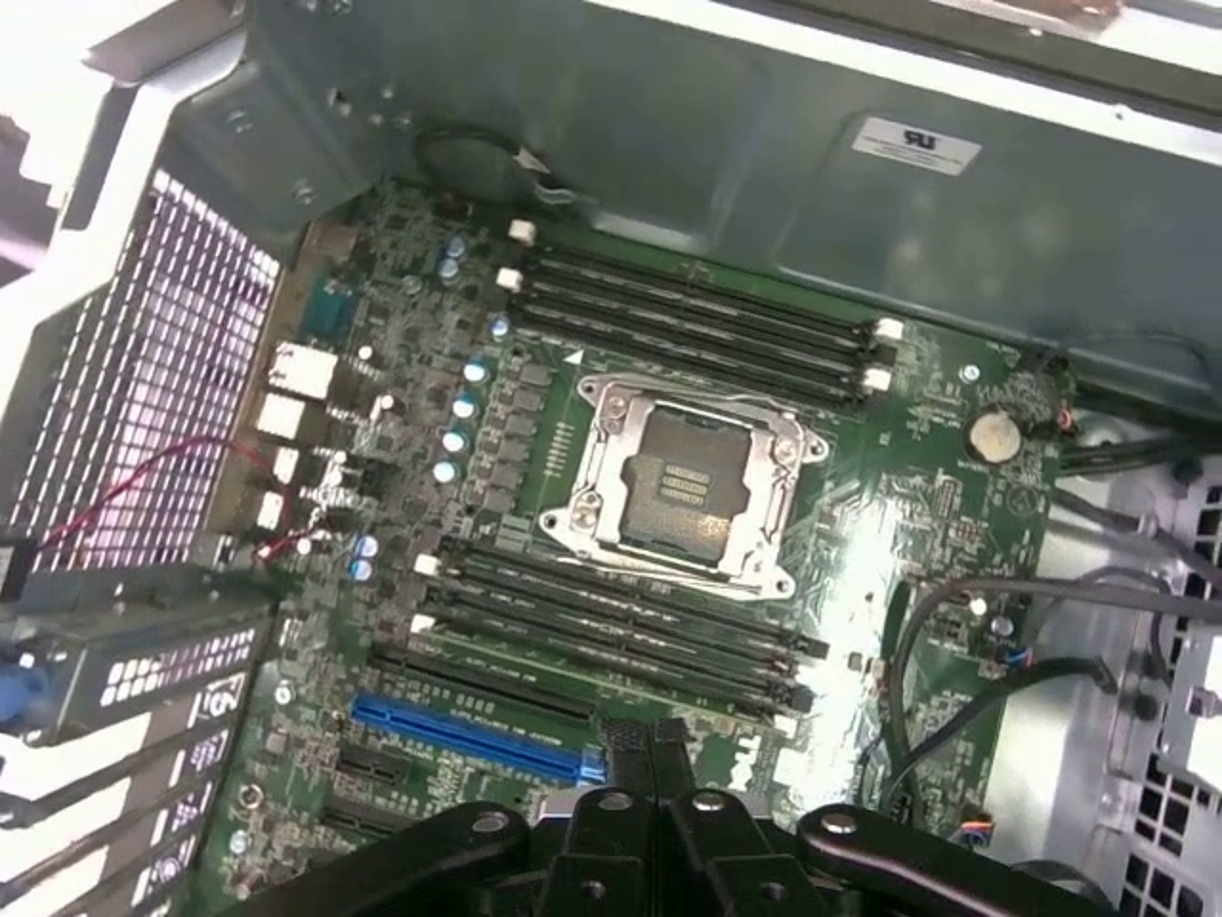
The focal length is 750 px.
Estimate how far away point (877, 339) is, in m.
0.29
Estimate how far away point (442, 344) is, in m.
0.31
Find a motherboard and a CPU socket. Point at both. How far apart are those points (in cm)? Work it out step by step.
Motherboard: pixel (617, 478), depth ≈ 29.5 cm
CPU socket: pixel (684, 488), depth ≈ 29.8 cm
Gap in the image plane ≈ 2.7 cm
Depth gap = 29.8 − 29.5 = 0.3 cm
Distance = √(gap in the image plane² + depth gap²) = √(2.7² + 0.3²) = 2.7 cm
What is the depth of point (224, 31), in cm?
17.6
